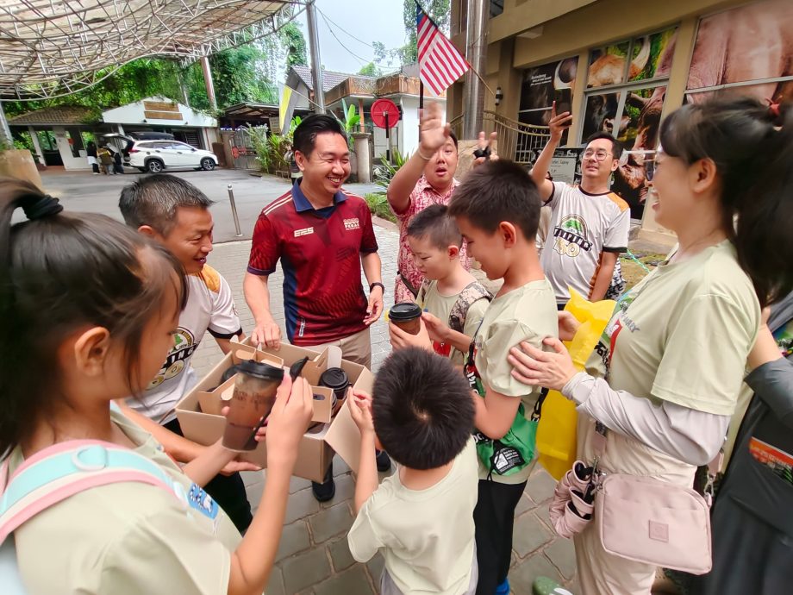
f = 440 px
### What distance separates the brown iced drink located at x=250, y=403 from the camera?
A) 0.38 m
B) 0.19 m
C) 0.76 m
C

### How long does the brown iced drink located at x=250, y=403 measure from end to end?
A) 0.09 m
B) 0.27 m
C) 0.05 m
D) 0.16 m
D

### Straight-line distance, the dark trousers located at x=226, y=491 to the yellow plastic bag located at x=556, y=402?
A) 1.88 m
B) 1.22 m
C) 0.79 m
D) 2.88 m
C

